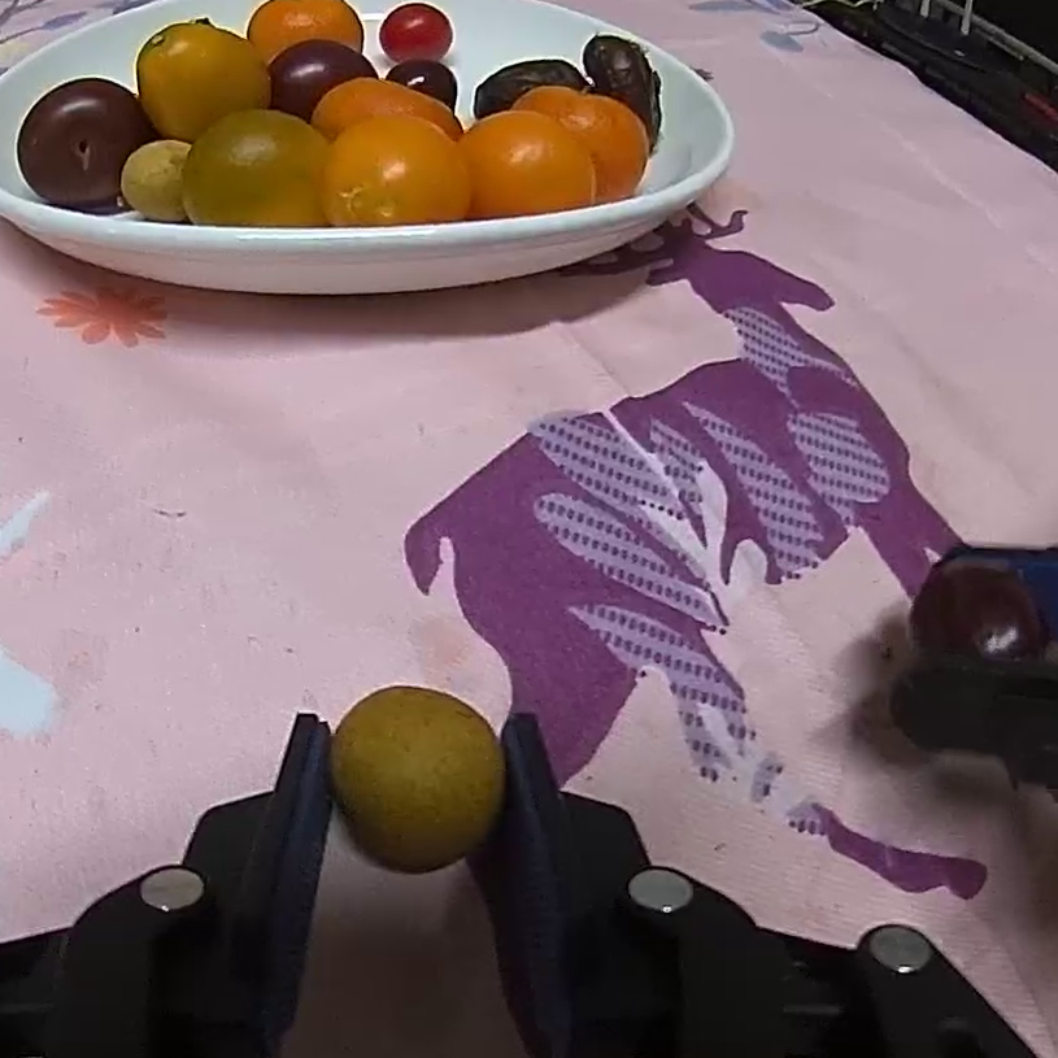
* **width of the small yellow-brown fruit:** 2.5 cm.
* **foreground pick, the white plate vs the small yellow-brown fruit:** The small yellow-brown fruit.
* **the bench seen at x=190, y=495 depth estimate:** 15.7 cm.
